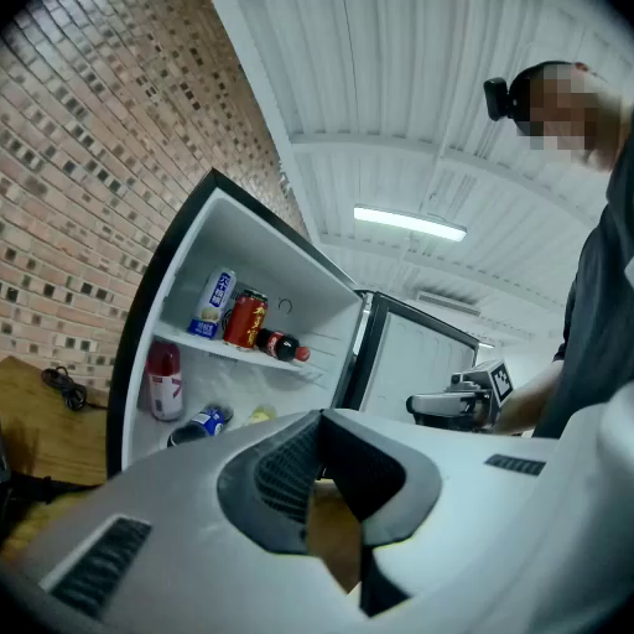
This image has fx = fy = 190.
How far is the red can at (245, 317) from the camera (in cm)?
40.4
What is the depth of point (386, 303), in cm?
45.3
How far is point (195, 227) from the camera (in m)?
0.195
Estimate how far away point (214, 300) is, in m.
0.322
